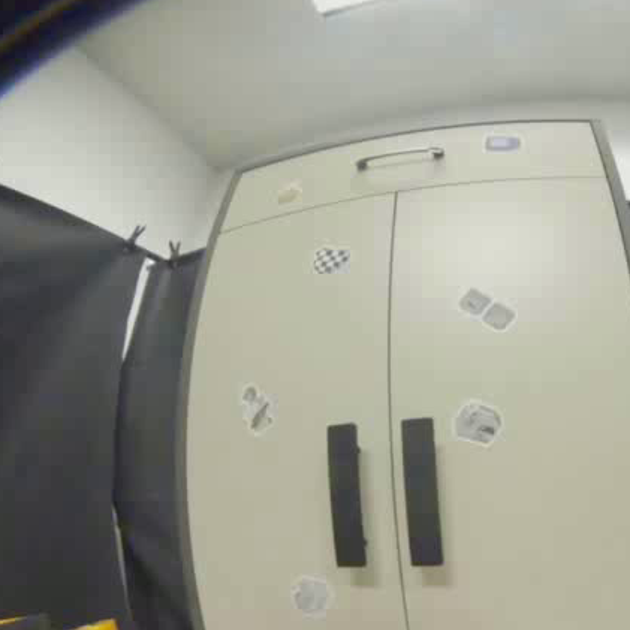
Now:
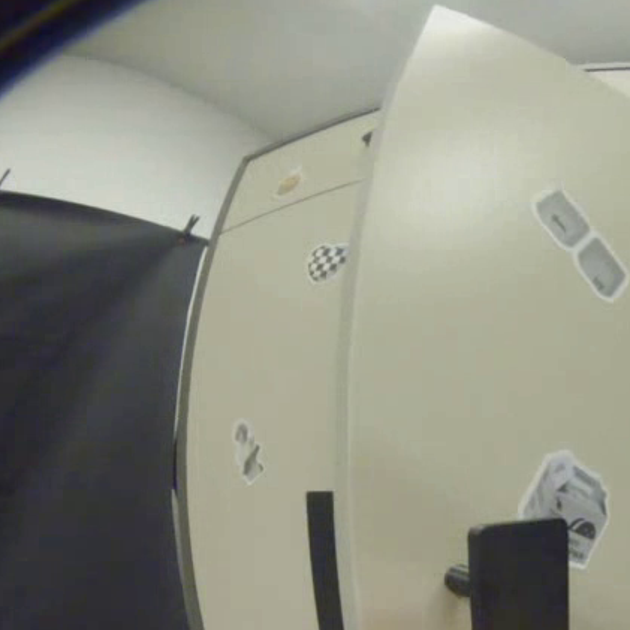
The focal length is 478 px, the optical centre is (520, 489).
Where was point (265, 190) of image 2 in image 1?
[264, 199]
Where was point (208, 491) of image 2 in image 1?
[212, 446]
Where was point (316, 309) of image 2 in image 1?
[321, 295]
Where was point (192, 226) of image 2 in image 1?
[137, 236]
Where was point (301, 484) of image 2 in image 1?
[309, 430]
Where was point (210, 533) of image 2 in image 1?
[211, 484]
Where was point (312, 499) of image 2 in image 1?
[331, 432]
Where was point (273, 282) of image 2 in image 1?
[278, 273]
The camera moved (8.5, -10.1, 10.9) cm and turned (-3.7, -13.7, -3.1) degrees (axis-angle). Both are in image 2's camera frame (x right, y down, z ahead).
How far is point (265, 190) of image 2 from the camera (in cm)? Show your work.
Match in image 1: (264, 199)
Lens distortion: too large to triangulate
Estimated depth ≈ 38.2 cm
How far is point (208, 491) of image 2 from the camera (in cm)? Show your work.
Match in image 1: (212, 446)
Lens distortion: too large to triangulate
Estimated depth ≈ 39.5 cm
